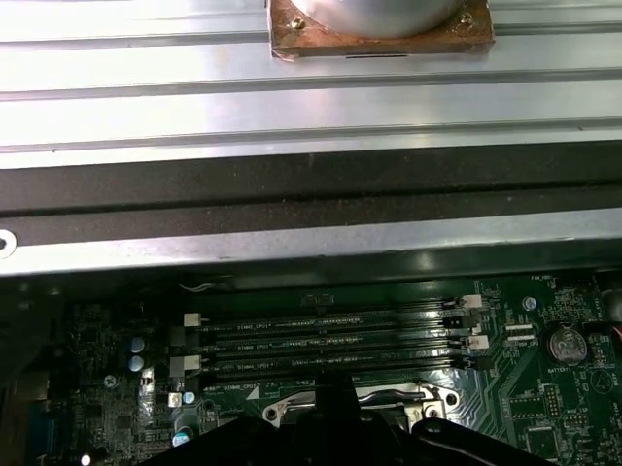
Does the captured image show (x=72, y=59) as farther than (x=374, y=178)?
Yes

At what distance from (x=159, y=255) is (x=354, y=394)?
0.081 metres

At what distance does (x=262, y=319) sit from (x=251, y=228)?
0.488ft

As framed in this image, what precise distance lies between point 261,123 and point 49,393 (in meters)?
0.192

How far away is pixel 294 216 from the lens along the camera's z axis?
0.067 metres

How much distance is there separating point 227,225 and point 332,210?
0.060ft

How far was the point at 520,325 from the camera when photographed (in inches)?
8.33

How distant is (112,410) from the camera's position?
195mm

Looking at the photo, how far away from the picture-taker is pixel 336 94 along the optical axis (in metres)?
0.266

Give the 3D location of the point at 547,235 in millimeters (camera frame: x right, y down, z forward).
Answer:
(43, 0, 69)

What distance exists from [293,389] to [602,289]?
184mm

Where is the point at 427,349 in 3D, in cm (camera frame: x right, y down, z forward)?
(6.2, 6.0, 20.5)

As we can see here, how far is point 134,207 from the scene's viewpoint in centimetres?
6.6

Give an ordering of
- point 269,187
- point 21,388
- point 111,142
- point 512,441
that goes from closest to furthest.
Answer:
point 269,187 → point 21,388 → point 512,441 → point 111,142

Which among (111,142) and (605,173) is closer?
(605,173)

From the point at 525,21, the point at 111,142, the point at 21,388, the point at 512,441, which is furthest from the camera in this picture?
the point at 525,21

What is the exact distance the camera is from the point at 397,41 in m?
0.268

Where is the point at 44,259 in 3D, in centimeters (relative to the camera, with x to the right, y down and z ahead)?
(-4.5, 0.4, 6.4)

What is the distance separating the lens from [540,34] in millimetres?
281

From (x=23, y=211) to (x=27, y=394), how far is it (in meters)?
0.154

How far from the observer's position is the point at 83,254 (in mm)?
64

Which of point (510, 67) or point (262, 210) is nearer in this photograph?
point (262, 210)

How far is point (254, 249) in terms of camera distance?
2.59 inches
